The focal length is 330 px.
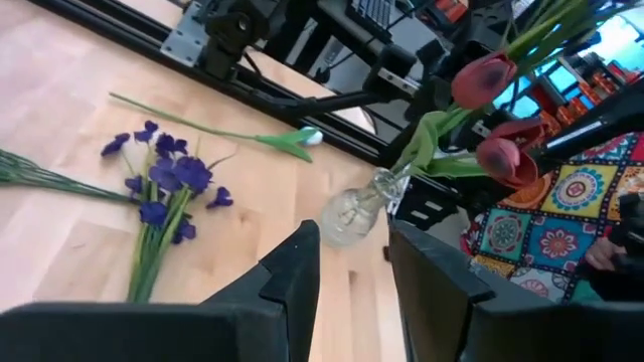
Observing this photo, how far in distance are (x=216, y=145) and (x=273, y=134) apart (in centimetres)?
10.9

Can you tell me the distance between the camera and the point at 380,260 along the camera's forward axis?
519mm

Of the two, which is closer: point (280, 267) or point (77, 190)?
point (280, 267)

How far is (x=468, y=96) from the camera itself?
0.27 m

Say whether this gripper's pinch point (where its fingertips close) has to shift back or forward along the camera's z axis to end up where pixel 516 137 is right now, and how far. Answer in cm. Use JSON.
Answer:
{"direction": "forward", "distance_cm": 12.5}

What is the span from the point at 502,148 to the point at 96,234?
372 millimetres

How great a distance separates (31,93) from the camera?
0.36 meters

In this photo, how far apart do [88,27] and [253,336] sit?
0.58 meters

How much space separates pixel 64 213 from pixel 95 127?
0.12m

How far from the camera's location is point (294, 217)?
18.62 inches

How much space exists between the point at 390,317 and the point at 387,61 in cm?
34.5

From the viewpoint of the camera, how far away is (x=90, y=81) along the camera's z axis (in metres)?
0.41

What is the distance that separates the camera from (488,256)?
210.0 centimetres

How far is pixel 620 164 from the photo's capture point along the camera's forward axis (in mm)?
1701

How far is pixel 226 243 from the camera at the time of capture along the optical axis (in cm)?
39.2

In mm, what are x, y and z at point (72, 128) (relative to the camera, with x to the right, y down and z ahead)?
(-287, -64, 368)

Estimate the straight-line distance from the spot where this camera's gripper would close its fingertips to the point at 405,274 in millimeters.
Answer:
22

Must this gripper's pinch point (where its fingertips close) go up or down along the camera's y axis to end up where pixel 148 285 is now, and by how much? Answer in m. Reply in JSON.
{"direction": "down", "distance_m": 0.077}

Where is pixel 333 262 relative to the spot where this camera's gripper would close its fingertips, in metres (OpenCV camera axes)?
(0.002, 0.093, 0.356)

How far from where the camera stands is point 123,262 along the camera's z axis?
32.0cm

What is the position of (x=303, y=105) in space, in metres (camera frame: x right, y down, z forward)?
(-0.037, -0.138, 0.567)

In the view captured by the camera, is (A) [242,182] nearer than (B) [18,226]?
No

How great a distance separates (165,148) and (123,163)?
50 millimetres

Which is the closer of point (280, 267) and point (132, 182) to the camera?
point (280, 267)

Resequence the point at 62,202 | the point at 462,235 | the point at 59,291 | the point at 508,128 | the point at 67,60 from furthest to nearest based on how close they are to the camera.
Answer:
the point at 462,235
the point at 67,60
the point at 62,202
the point at 59,291
the point at 508,128

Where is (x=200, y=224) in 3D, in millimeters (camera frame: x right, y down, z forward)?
(-147, 48, 387)

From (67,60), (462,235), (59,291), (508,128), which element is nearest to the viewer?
(508,128)
